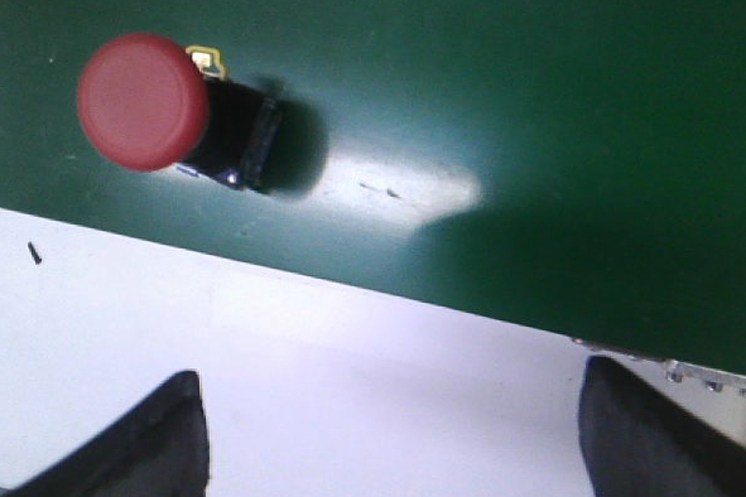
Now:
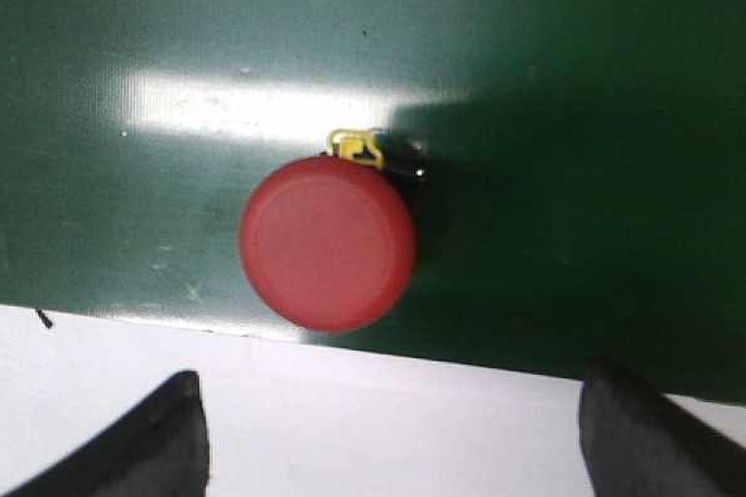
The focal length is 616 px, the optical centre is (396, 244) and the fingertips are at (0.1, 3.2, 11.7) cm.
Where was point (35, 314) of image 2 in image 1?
[27, 251]
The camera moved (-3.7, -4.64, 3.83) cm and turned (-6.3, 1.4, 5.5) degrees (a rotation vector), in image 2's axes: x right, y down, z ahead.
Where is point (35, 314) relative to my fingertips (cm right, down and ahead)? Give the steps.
In image 1: (27, 251)
Lens distortion: small
With the camera's turn undone = (27, 251) rotated by (6.3, -1.4, -5.5) degrees = (5, 220)
Parallax in y = 220 - 314 = -94 px
Pixels from centre = 220 - 244 = -24 px
Depth = (focal length · move down - pixels from centre · move ahead) / parallax = (616 · (-4.64) - (-24) · 3.83) / (-94) = (-2858.24 - (-91.92)) / (-94) = -2766.32 / (-94) = 29.4 cm
Right of the camera ≈ -16.9 cm
Down from the camera ≈ 3.3 cm
Offset = (right, down, depth) - fingertips = (-16.9, 3.3, 29.4) - (0.1, 3.2, 11.7) = (-17.0, 0.1, 17.7) cm
Between the fingers? no
